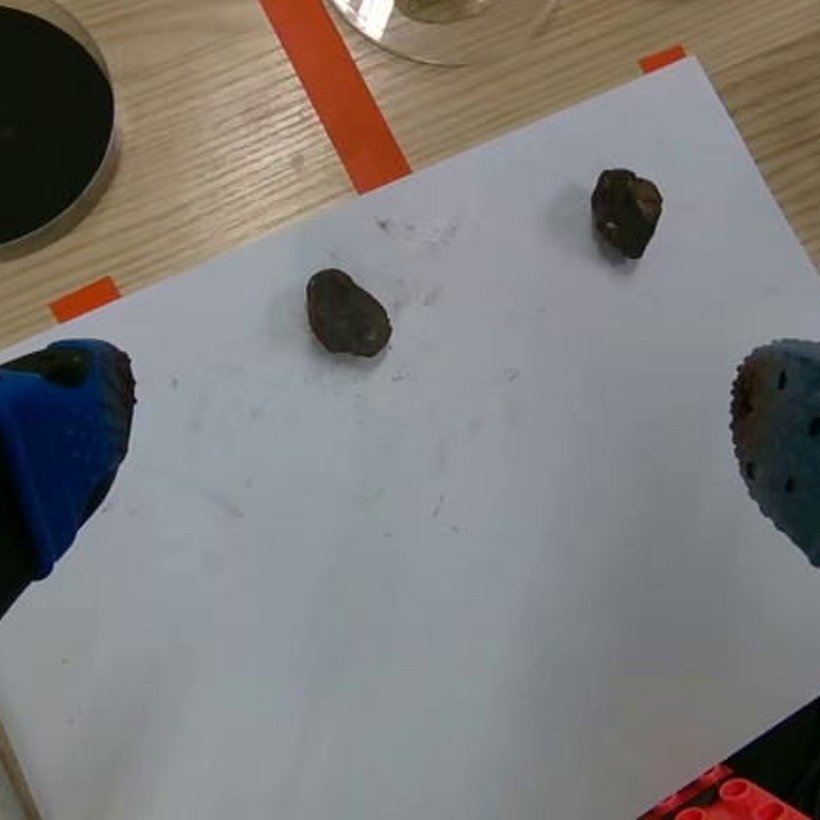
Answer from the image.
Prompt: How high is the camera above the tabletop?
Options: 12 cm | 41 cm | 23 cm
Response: 23 cm

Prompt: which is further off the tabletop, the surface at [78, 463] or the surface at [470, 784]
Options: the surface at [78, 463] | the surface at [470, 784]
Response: the surface at [78, 463]

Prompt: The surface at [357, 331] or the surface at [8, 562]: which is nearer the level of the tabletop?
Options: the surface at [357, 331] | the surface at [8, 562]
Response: the surface at [357, 331]

